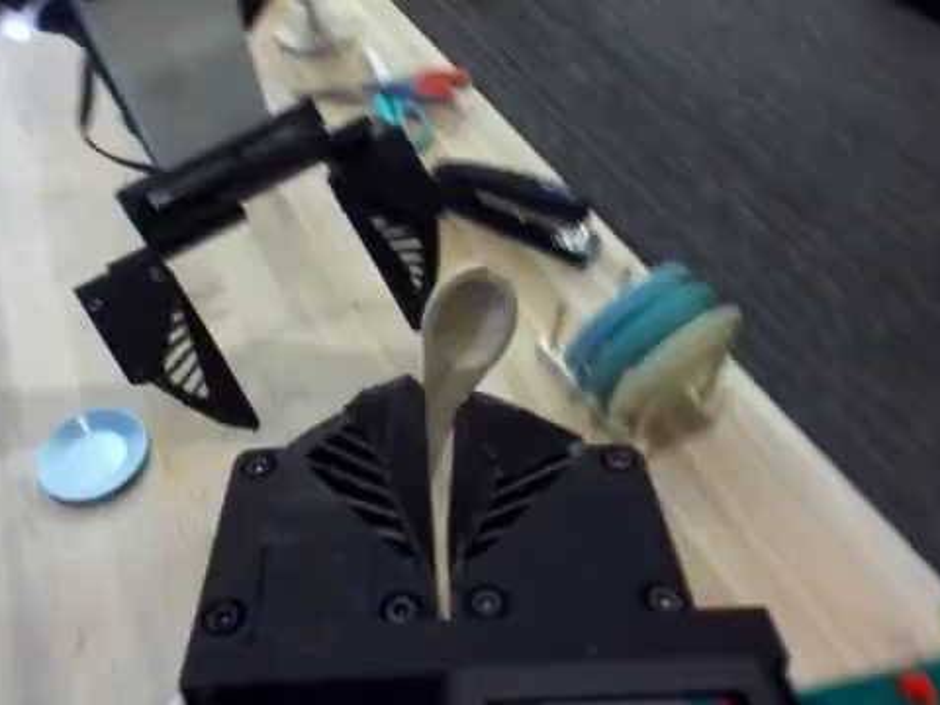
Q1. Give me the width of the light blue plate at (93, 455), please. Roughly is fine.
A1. ~3 inches.

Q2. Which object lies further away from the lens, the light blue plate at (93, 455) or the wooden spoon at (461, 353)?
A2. The light blue plate.

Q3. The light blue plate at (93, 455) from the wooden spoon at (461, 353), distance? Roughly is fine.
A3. ~17 inches.

